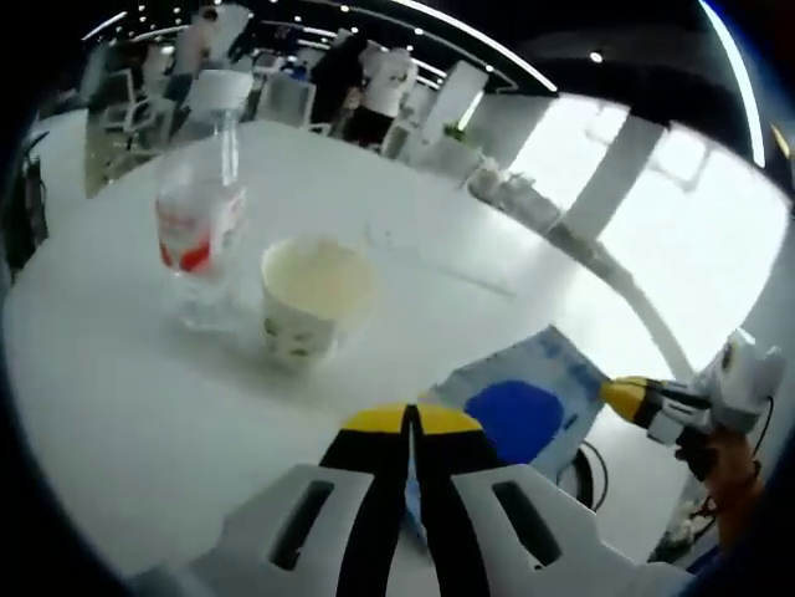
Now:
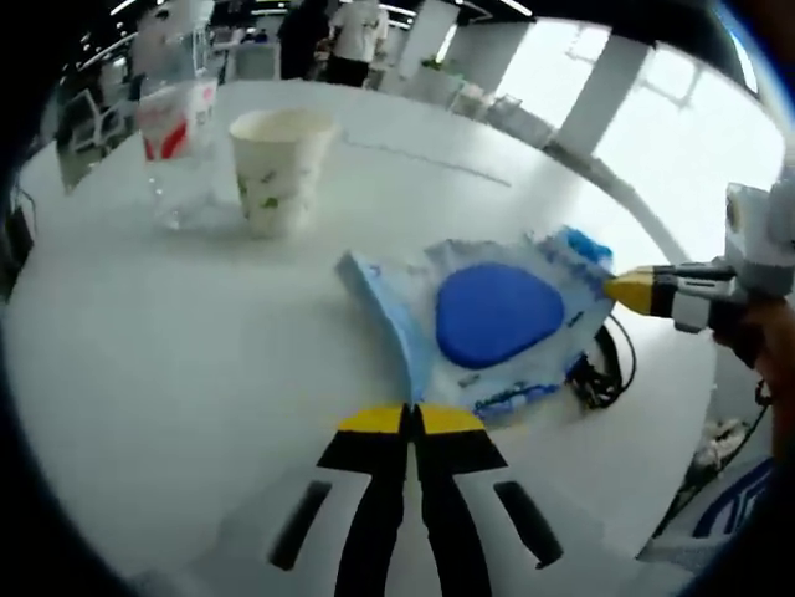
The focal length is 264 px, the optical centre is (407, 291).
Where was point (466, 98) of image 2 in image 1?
[482, 171]
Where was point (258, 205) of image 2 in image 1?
[287, 350]
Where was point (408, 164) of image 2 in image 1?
[427, 278]
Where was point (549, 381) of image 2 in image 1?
hidden
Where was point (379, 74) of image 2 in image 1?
[403, 132]
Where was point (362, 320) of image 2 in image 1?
hidden
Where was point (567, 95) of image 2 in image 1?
[579, 176]
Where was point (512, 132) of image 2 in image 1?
[522, 212]
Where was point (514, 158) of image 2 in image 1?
[525, 258]
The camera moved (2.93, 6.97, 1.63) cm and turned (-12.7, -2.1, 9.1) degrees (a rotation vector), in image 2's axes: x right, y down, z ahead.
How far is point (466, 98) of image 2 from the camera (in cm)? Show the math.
Match in image 1: (482, 171)
Lens distortion: too large to triangulate
Depth by eye ~ 237.0 cm
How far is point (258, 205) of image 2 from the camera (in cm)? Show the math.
Match in image 1: (287, 350)
Lens distortion: too large to triangulate
Depth by eye ~ 14.6 cm
